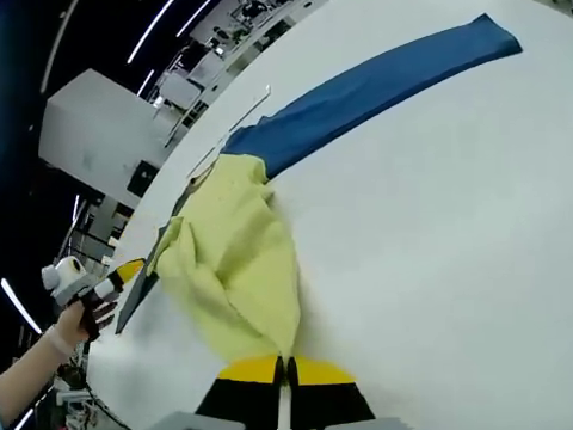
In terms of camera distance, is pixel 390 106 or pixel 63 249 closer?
pixel 390 106

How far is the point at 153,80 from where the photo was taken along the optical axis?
15.028 ft

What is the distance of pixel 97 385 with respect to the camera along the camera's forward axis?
0.542m

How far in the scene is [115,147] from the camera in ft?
7.809

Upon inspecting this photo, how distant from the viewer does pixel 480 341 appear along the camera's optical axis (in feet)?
0.228

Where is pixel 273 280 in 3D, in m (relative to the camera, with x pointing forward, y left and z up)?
(0.171, 0.009, -0.045)

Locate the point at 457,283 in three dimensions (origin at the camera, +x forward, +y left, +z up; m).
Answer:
(0.090, -0.076, -0.029)

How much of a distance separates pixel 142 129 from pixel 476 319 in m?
3.295

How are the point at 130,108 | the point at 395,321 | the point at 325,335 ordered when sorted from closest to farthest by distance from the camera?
1. the point at 395,321
2. the point at 325,335
3. the point at 130,108

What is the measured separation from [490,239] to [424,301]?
0.141ft

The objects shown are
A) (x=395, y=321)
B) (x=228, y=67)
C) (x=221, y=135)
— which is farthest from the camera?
(x=228, y=67)

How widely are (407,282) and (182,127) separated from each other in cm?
292.5

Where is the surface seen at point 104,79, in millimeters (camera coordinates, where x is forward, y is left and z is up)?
(2378, 2420, 1916)

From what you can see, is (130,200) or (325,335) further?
(130,200)

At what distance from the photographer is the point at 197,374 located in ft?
0.606

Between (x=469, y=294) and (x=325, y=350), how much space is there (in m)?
0.079

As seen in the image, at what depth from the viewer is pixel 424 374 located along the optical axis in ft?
0.259

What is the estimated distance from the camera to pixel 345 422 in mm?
54

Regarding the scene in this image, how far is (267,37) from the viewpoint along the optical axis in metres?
3.981

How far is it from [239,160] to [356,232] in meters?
0.224

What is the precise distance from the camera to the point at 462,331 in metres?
0.078

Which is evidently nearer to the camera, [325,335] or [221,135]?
[325,335]

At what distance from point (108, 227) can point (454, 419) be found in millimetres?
5788
